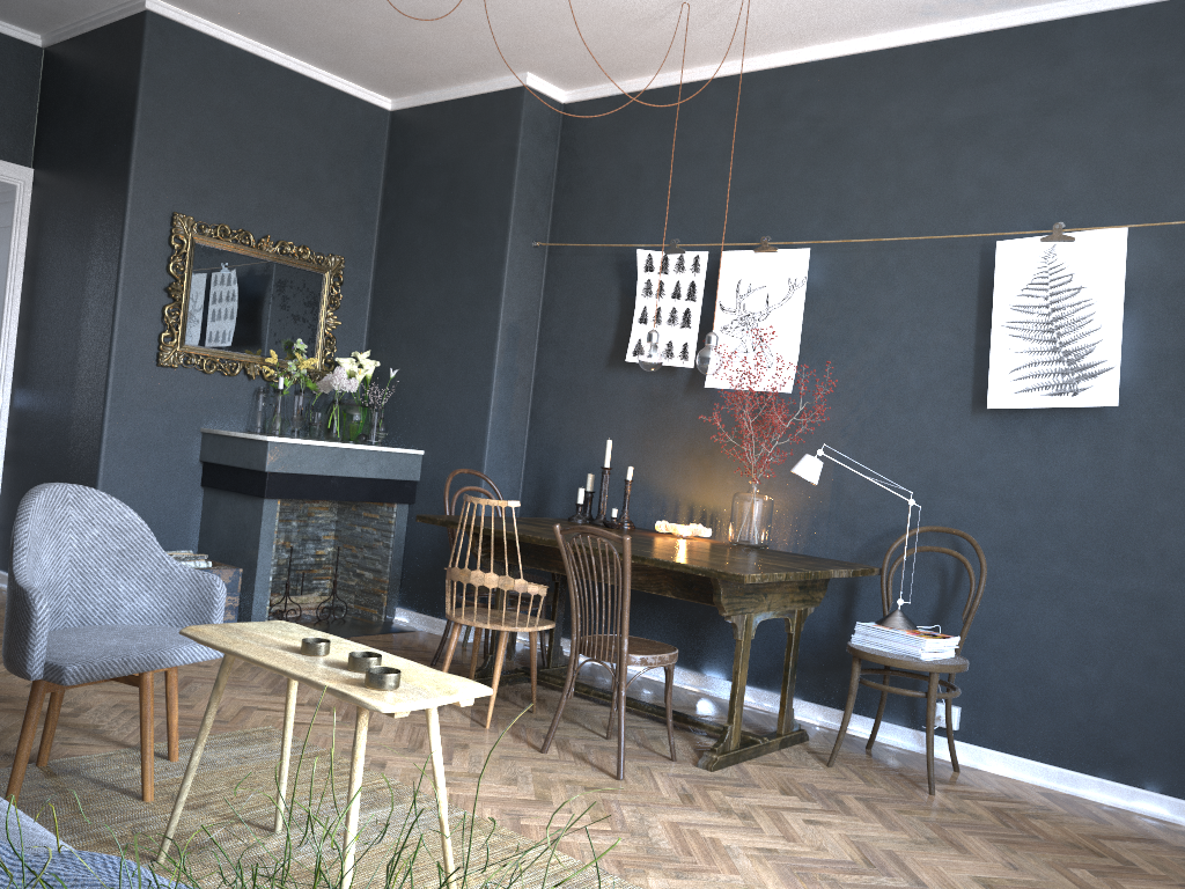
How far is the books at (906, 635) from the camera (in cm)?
385.8
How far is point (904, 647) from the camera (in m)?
3.857
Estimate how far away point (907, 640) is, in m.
3.857
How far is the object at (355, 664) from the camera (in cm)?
220.3
